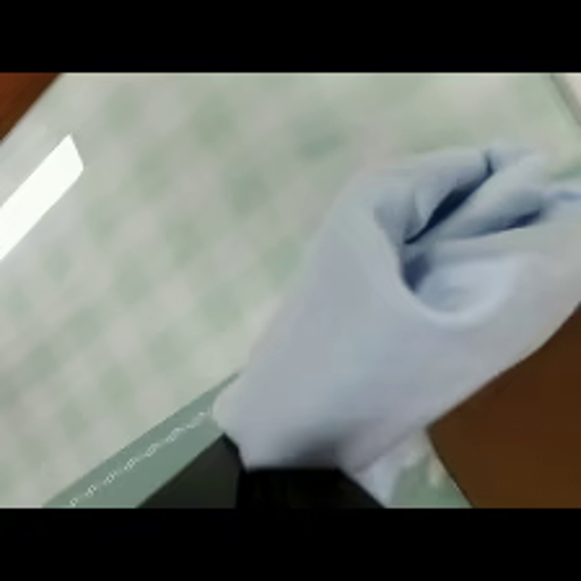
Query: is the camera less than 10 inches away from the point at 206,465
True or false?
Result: true
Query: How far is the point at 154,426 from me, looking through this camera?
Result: 25.5 inches
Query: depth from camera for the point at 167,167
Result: 24.1 inches
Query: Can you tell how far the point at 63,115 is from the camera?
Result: 26.0 inches
